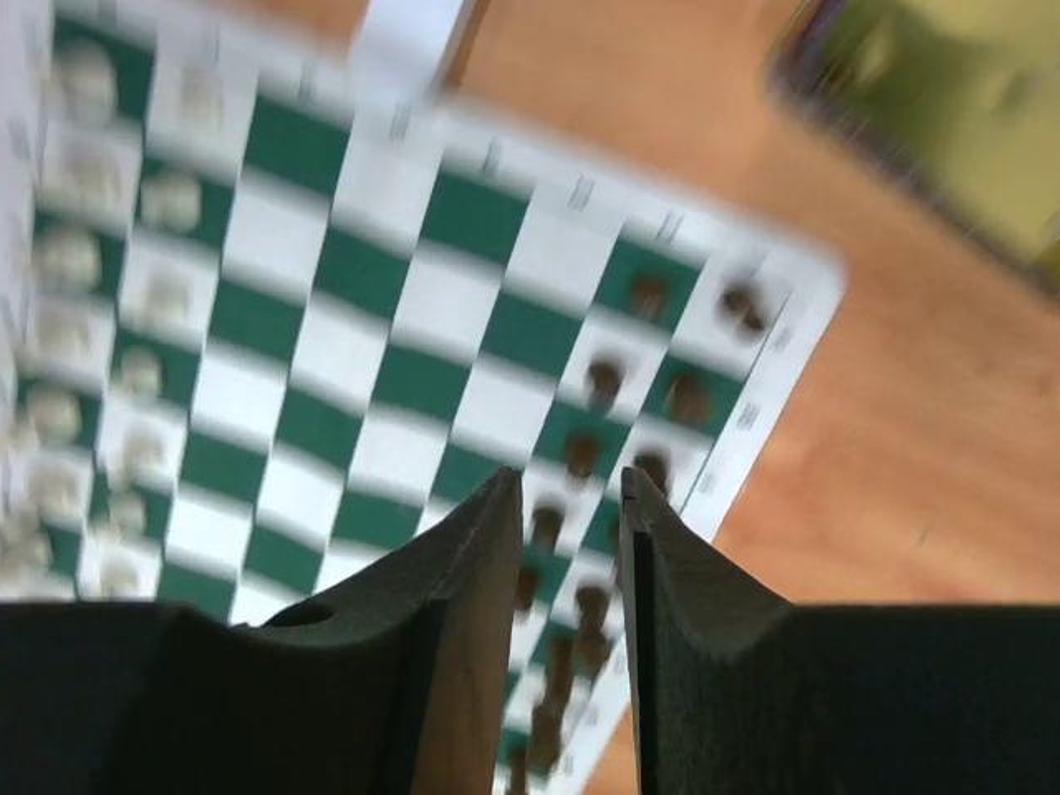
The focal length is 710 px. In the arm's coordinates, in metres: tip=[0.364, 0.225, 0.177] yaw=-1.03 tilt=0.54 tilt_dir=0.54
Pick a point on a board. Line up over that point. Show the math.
Board: at (338, 298)
Where the gripper would land: (583, 319)
Offset right in the picture ≈ -0.101 m
Offset up in the picture ≈ 0.008 m
Picture right, in the arm's axes = (cos(yaw), sin(yaw)) = (cos(-1.03), sin(-1.03)) = (0.515, -0.857)
Picture up, in the arm's axes = (-sin(yaw), cos(yaw)) = (0.857, 0.515)
Move = offset right · picture right + offset up · picture up = -0.101 · (0.515, -0.857) + 0.008 · (0.857, 0.515) = (-0.045, 0.091) m
New position = tip + move = (0.364, 0.225) + (-0.045, 0.091) = (0.319, 0.316) m
Distance to move = √((-0.045)² + 0.091²) = 0.102 m
Lined up to begin with (within 0.02 m)? 0.102 ≥ 0.02, so no
